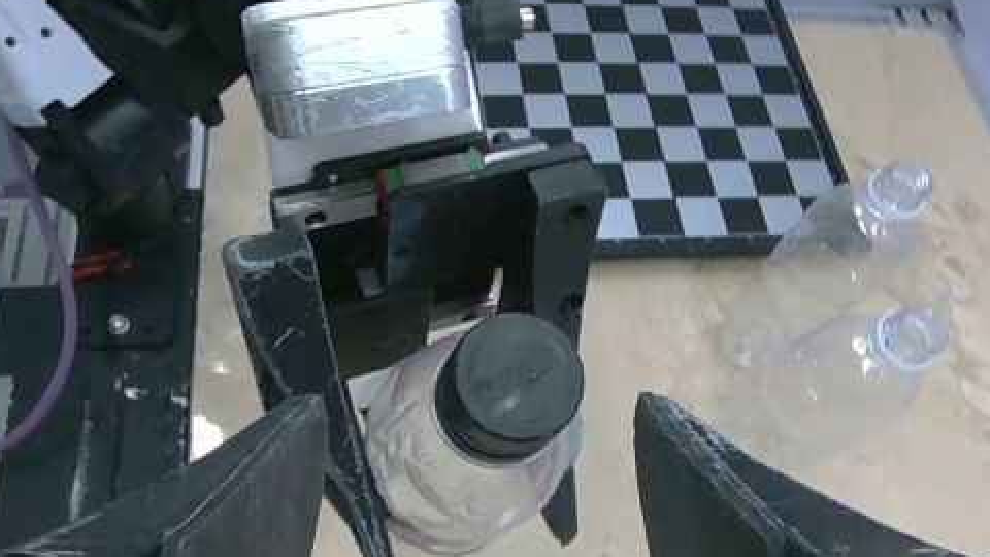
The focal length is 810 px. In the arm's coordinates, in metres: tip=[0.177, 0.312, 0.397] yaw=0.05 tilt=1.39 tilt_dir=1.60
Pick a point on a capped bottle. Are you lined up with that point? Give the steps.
Capped bottle: pixel (460, 467)
Spot straight below the gripper: (446, 512)
Error right in the picture ≈ 0.002 m
Error up in the picture ≈ 0.007 m
Picture right, in the arm's axes = (cos(yaw), sin(yaw)) = (cos(0.05), sin(0.05)) = (0.999, 0.050)
Picture up, in the arm's axes = (-sin(yaw), cos(yaw)) = (-0.050, 0.999)
Move = error right × picture right + error up × picture up = 0.002 × (0.999, 0.050) + 0.007 × (-0.050, 0.999) = (0.002, 0.007) m
Goal = tip + move = (0.177, 0.312) + (0.002, 0.007) = (0.179, 0.319) m
Distance to move = √(0.002² + 0.007²) = 0.007 m
Lined up (within 0.02 m)? 0.007 < 0.02, so yes
